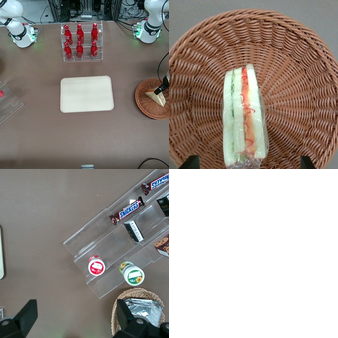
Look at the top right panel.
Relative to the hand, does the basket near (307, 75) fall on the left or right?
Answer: For alignment with the basket near (307, 75), the direction of travel is right.
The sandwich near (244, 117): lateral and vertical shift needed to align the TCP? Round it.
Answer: Getting the TCP in line with the sandwich near (244, 117) takes 1 cm to the left and 3 cm up.
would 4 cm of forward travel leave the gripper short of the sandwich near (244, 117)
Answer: yes
